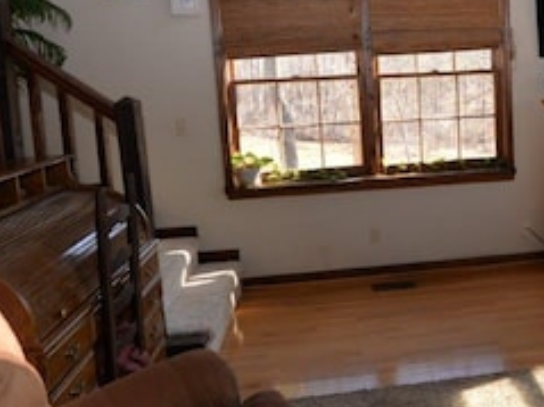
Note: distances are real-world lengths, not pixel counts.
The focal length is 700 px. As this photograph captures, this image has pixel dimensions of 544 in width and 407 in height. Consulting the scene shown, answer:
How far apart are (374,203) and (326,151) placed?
496 millimetres

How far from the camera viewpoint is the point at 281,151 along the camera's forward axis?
16.3 ft

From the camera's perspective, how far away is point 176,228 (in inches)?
197

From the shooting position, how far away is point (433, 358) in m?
3.51

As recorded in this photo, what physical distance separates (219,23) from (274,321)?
1.95 meters

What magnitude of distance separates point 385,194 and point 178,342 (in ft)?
6.05

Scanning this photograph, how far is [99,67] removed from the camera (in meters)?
4.86

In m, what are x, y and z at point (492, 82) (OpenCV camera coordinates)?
(1.56, -0.86, 4.75)

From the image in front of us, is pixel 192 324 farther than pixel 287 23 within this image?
No

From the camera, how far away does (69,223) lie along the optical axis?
2.99 meters

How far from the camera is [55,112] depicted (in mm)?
5035

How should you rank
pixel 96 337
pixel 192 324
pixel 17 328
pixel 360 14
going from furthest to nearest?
1. pixel 360 14
2. pixel 192 324
3. pixel 96 337
4. pixel 17 328

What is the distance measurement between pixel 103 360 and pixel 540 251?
3231 millimetres

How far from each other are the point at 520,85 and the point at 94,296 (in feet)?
10.6

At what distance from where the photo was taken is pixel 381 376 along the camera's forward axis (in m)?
3.39

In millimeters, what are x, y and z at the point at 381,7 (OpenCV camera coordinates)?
(740, -1333, 4653)

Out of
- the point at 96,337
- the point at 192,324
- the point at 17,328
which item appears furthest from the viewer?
the point at 192,324

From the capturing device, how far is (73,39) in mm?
4838

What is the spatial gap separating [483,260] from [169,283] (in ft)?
7.09

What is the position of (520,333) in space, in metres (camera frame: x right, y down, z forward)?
(1.35, 0.72, 3.68)

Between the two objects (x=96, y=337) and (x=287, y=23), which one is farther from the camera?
(x=287, y=23)

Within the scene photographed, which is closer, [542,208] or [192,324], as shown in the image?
[192,324]

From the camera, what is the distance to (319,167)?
4969 mm
